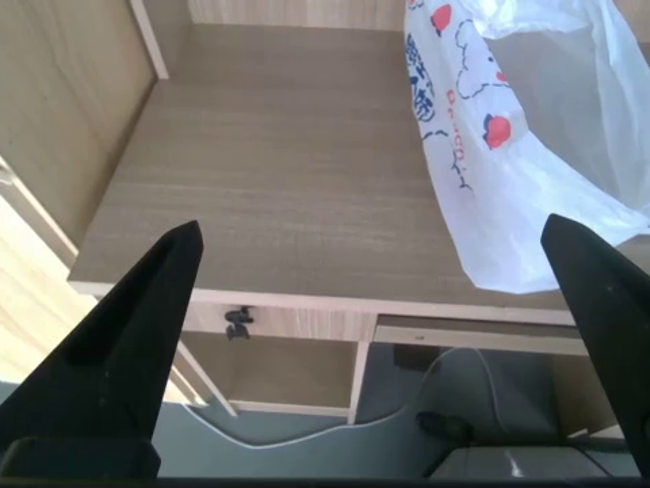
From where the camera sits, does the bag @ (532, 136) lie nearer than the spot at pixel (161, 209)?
Yep
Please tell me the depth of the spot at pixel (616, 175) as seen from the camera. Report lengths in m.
0.376 meters
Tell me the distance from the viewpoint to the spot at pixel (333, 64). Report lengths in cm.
63.0 centimeters
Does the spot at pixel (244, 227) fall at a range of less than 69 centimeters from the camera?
Yep
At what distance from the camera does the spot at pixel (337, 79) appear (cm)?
61.0 centimeters
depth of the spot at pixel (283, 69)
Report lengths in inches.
24.4 inches
